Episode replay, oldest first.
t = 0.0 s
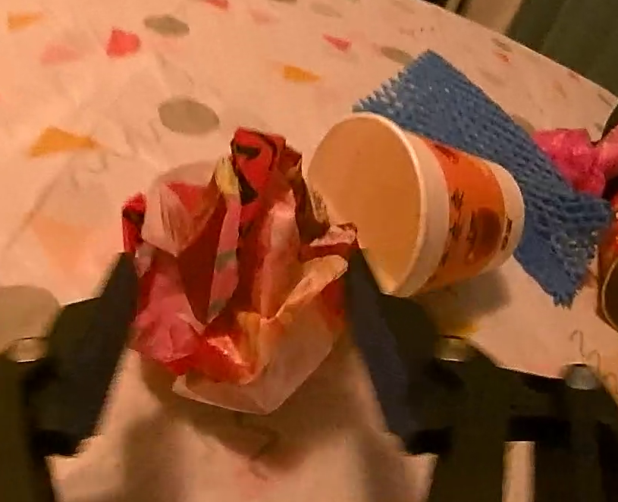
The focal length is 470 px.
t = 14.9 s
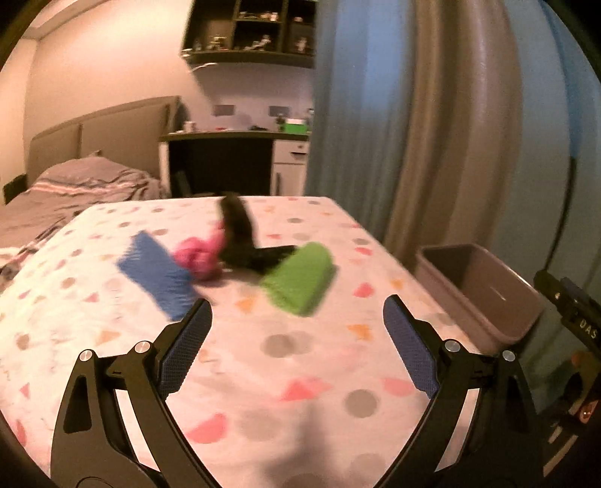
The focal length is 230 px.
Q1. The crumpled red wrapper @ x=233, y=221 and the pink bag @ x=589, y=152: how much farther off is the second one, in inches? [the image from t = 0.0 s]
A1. It's 6 inches farther away.

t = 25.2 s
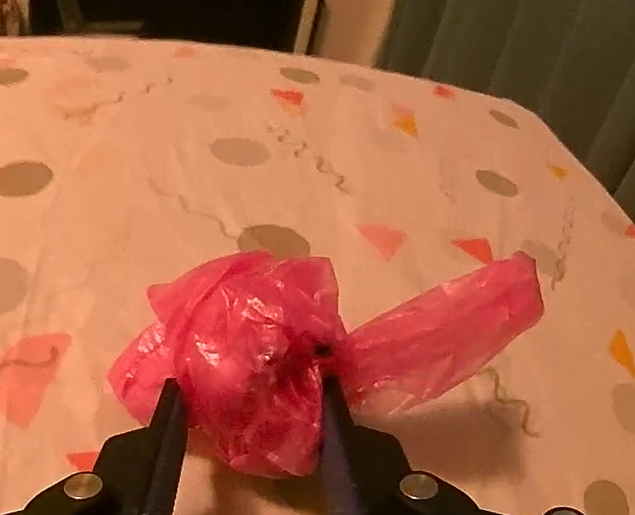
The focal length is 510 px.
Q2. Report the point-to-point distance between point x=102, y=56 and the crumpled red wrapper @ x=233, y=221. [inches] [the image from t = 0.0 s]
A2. Around 8 inches, point to point.

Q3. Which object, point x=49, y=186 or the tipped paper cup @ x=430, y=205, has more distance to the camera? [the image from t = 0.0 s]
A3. That's point x=49, y=186.

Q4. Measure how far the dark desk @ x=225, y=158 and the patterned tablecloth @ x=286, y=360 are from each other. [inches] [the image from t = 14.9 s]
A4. Around 57 inches, point to point.

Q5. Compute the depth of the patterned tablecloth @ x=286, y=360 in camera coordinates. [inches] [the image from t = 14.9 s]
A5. Approximately 8 inches.

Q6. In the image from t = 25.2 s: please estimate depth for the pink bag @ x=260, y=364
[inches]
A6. It's 4 inches away.

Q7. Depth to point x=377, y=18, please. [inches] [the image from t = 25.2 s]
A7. The depth is 44 inches.

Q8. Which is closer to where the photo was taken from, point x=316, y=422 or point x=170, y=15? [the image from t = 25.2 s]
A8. That's point x=316, y=422.

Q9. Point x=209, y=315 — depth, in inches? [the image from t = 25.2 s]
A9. Approximately 4 inches.

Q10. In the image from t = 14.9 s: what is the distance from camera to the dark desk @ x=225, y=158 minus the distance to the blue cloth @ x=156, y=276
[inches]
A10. Estimated 45 inches.

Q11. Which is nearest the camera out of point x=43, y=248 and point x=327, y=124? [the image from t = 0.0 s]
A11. Point x=43, y=248 sits closer.

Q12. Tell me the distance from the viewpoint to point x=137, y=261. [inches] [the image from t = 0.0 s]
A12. It's about 4 inches away.

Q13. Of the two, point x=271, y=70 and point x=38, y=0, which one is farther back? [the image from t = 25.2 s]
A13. Point x=38, y=0 is further away.

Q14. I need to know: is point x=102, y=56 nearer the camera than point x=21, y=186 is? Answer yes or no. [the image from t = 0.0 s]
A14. No.

